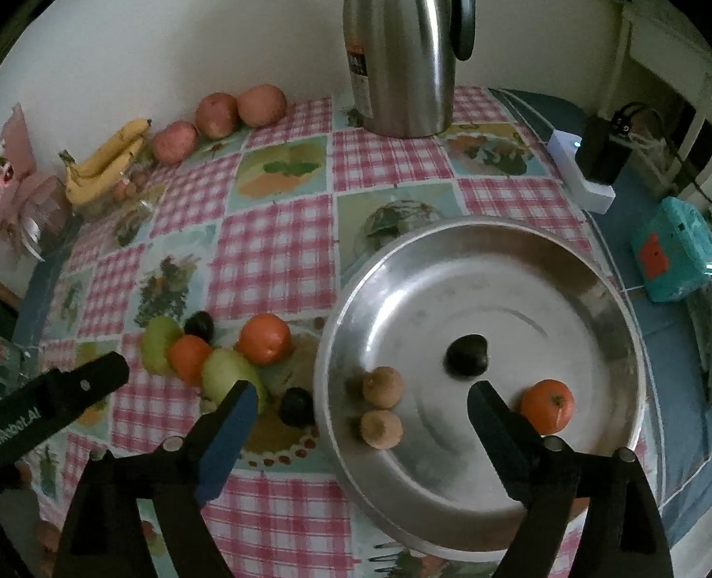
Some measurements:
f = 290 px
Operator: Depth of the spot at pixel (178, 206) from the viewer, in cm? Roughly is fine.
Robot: 31 centimeters
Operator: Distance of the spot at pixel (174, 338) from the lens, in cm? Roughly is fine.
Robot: 20 centimeters
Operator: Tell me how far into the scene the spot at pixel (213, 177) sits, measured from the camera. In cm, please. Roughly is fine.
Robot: 33 centimeters
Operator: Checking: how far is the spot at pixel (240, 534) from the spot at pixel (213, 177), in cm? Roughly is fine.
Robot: 38 centimeters
